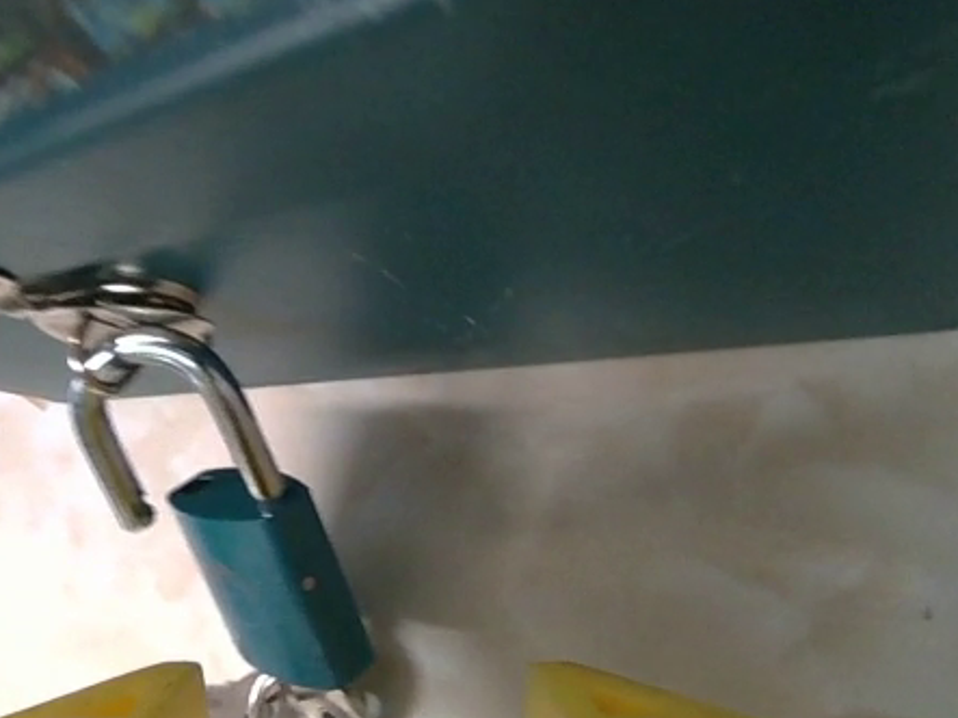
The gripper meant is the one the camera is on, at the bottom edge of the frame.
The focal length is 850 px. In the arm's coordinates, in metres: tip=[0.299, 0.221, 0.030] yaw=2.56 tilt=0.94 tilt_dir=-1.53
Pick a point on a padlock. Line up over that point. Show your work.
Padlock: pixel (277, 580)
Spot straight below the gripper: (458, 692)
Offset right in the image ≈ -0.009 m
Offset up in the image ≈ 0.013 m
Image right, in the arm's axes = (cos(yaw), sin(yaw)) = (cos(2.56), sin(2.56)) = (-0.836, 0.549)
Image up, in the arm's axes = (-sin(yaw), cos(yaw)) = (-0.549, -0.836)
Move = offset right × image right + offset up × image up = -0.009 × (-0.836, 0.549) + 0.013 × (-0.549, -0.836) = (0.000, -0.016) m
Goal = tip + move = (0.299, 0.221) + (0.000, -0.016) = (0.299, 0.205) m
Length of the move = √(0.000² + (-0.016)²) = 0.016 m
Lined up before the move (within 0.02 m)? 0.016 < 0.02, so yes
